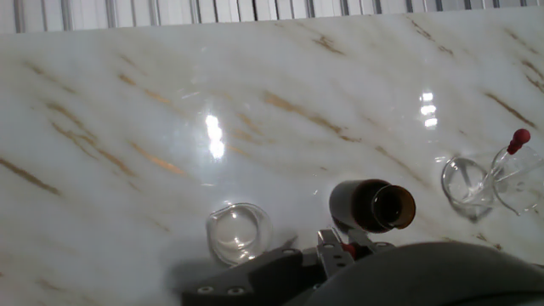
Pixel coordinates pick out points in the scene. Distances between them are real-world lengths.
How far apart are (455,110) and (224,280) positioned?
18.41 inches

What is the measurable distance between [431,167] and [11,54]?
49.1cm

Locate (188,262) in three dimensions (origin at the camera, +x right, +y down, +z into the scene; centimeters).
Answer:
(-9.6, 11.6, 41.4)

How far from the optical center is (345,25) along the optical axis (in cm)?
47.9

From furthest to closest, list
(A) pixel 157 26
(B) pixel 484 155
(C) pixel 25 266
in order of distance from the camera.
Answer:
1. (B) pixel 484 155
2. (A) pixel 157 26
3. (C) pixel 25 266

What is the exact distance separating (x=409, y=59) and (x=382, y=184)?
19.4 cm

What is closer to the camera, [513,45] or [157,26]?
[157,26]

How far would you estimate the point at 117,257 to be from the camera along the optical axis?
0.400 metres

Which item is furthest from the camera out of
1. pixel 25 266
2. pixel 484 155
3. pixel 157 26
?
pixel 484 155

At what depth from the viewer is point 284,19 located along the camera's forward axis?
18.21 inches

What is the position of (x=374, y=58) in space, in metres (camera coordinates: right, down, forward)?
(0.122, -0.121, 0.483)

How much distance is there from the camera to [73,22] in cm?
41.2

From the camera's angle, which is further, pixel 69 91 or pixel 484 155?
pixel 484 155

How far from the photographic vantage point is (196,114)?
43.0cm

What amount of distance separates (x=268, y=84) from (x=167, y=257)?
0.223m

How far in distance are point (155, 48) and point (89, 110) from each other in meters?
0.098

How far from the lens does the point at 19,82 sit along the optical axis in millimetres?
395

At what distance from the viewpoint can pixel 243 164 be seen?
436 millimetres

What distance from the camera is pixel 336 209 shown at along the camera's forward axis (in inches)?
17.17

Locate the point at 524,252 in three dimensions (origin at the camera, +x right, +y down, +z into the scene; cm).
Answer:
(32.2, 12.7, 50.4)

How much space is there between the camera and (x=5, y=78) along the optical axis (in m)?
0.393

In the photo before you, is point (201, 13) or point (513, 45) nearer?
point (201, 13)

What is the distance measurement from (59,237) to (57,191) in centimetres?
4.6
